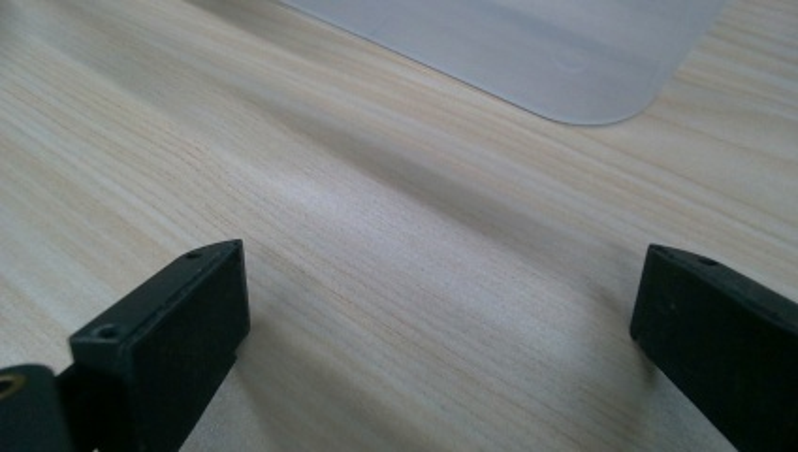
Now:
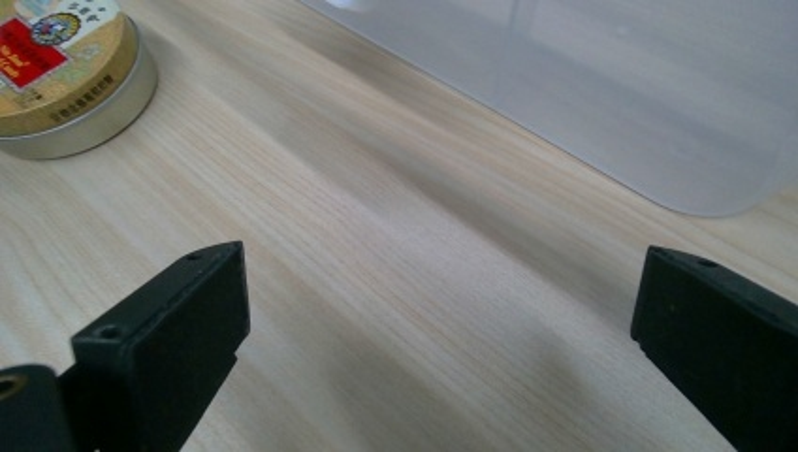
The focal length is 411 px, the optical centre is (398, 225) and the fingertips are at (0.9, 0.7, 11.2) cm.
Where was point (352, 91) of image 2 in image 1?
[212, 31]
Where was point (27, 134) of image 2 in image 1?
out of view
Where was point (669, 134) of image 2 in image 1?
[553, 50]
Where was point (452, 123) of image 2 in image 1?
[322, 55]
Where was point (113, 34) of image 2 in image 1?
out of view
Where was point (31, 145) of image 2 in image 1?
out of view
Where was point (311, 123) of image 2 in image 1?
[162, 66]
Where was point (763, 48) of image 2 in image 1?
out of view
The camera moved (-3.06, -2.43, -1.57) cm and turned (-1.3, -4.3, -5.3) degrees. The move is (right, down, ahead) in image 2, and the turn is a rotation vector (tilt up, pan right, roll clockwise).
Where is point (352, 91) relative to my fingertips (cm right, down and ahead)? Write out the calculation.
Same point in image 1: (212, 31)
Lens distortion: small
Corrected for the turn = (212, 31) rotated by (1.3, 4.3, 5.3) degrees = (265, 11)
Parallax in x = 265 - 352 = -87 px
Pixels from centre = 265 - 398 = -133 px
Depth = (focal length · move right - pixels from centre · move ahead) / parallax = (411 · (-3.06) - (-133) · (-1.57)) / (-87) = (-1257.66 - 208.81) / (-87) = -1466.47 / (-87) = 16.9 cm
Right of the camera = (x - centre x) · depth / focal length = (352 - 398) · 16.9 / 411 = -1.9 cm
Down from the camera = (y - centre y) · depth / focal length = (91 - 225) · 16.9 / 411 = -5.5 cm
From the fingertips = (right, down, depth) - fingertips = (-1.9, -5.5, 16.9) - (0.9, 0.7, 11.2) = (-2.8, -6.2, 5.7) cm
Would closing now pinch that exact spot? no
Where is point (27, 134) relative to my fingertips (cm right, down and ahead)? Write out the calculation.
Same point in image 1: out of view, so can't triangulate
Estimated depth ≈ 14.0 cm
Right of the camera ≈ -12.8 cm
Down from the camera ≈ -3.1 cm
From the fingertips = (right, down, depth) - fingertips = (-12.8, -3.1, 14.0) - (0.9, 0.7, 11.2) = (-13.7, -3.8, 2.8) cm
Would closing now pinch that exact spot? no
